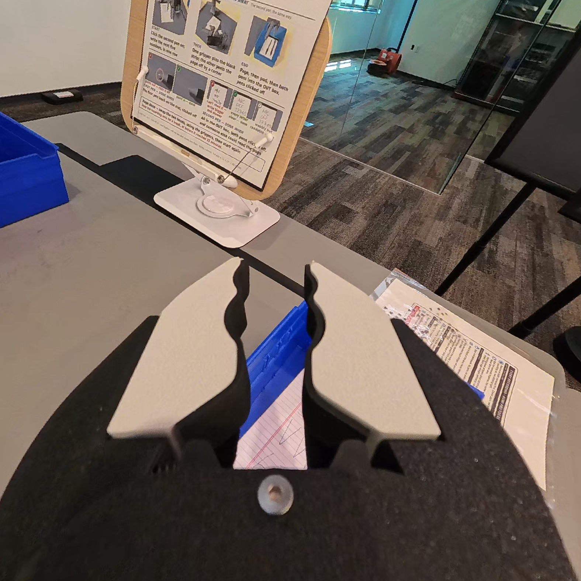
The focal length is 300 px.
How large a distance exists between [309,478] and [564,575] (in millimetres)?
39

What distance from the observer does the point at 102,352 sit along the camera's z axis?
36.2 cm

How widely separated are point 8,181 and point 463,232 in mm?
2460

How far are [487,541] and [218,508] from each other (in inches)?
1.60

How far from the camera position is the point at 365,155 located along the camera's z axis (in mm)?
2865

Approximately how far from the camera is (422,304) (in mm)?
538

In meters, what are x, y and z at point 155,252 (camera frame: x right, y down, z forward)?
(-0.230, -0.065, 0.493)

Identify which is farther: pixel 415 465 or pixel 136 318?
pixel 136 318

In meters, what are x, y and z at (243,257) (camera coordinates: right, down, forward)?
(-0.085, -0.059, 0.530)

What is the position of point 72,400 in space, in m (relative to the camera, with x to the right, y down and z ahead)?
(-0.049, 0.025, 0.065)

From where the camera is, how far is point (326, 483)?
0.051 metres

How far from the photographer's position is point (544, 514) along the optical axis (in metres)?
0.053

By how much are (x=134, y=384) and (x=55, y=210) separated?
0.607m

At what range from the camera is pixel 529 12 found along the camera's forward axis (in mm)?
4482

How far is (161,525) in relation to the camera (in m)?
0.044

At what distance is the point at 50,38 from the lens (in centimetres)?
226.9

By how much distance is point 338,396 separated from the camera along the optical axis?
0.229 feet

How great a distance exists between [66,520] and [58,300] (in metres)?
0.451

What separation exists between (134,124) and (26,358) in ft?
1.289
